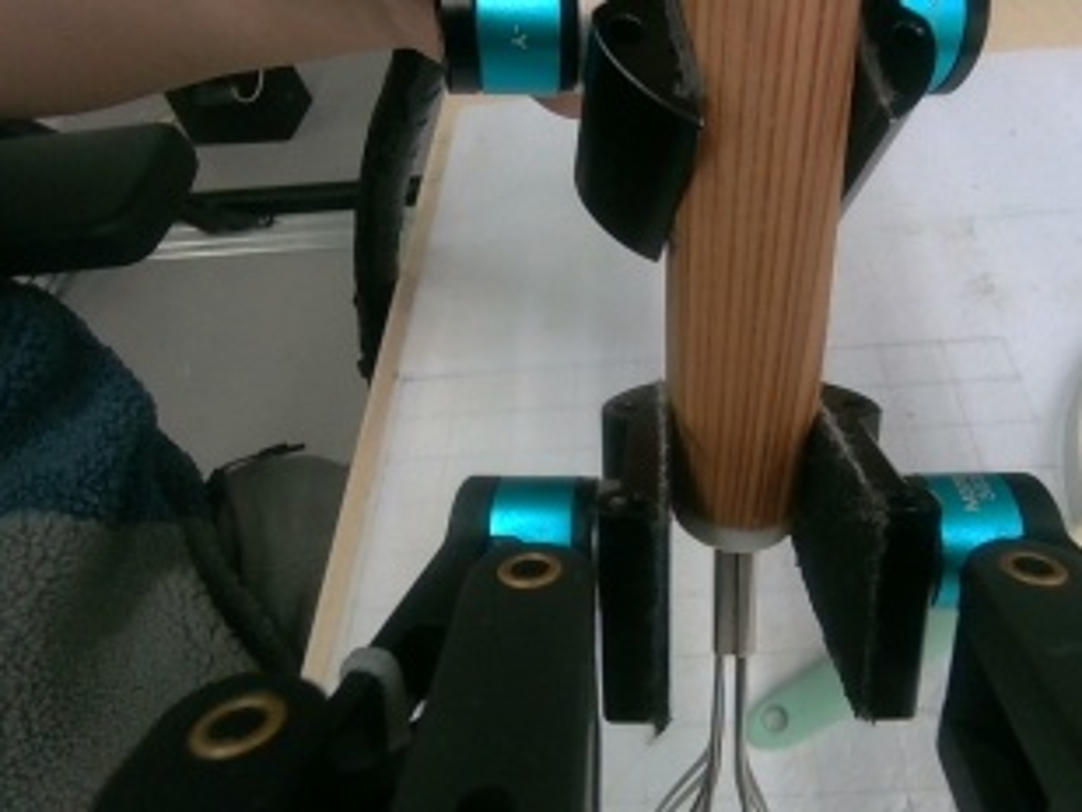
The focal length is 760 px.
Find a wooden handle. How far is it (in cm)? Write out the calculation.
Location: (775, 43)
Opposite edges: (669, 267), (826, 276)
Apparent size = sqrt((826 - 669)**2 + (276 - 267)**2) = 157 px
Real size ~ 1.8 cm
Distance = focal length * real size / apparent size = 760 * 1.8 / 157 = 8.7 cm
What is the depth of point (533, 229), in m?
0.359
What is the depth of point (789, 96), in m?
0.092
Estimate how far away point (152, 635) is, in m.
0.266
